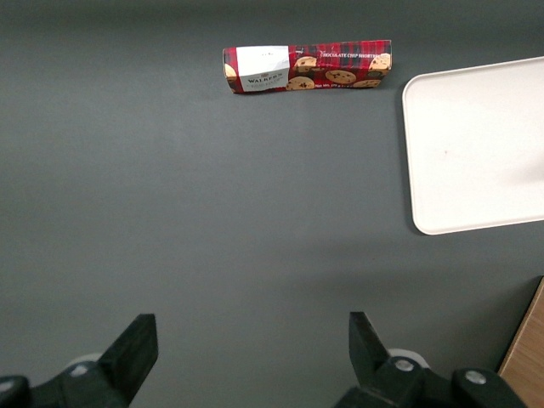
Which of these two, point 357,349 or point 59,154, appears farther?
point 59,154

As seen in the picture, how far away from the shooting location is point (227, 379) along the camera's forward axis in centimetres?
60.1

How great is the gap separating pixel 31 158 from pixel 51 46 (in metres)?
0.187

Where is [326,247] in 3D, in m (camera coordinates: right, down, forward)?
(0.090, 0.068, 0.569)

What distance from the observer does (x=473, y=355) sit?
1.934 feet

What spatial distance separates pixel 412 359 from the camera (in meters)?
0.105

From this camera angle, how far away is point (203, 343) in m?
0.593

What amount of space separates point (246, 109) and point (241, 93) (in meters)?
0.027

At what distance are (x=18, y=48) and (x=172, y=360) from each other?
588 mm

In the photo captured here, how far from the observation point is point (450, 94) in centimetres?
53.6

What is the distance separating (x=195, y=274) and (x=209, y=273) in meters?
0.024

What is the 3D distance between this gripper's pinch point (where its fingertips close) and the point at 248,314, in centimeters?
44.4

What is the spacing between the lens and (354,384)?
59.7 centimetres

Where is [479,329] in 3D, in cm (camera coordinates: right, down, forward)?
(36.6, 21.6, 58.4)

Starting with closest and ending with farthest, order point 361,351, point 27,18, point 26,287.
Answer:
1. point 361,351
2. point 27,18
3. point 26,287

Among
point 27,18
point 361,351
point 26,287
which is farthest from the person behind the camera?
point 26,287

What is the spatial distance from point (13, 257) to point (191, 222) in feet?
1.061

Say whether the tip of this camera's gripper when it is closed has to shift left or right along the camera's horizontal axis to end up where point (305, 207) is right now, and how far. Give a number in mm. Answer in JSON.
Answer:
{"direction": "right", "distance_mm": 65}

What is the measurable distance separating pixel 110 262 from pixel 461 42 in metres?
0.692

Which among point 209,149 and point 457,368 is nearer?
point 209,149

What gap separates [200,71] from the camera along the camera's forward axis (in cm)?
53.7

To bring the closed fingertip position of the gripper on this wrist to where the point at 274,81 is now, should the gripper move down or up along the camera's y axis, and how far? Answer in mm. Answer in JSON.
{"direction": "up", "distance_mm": 247}

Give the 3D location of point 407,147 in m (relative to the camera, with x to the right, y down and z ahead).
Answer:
(0.221, -0.101, 0.547)

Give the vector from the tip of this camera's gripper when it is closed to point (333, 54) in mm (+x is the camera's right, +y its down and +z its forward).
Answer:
(93, -263, 286)

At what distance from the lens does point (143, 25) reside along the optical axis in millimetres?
530

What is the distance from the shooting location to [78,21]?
1.738 ft
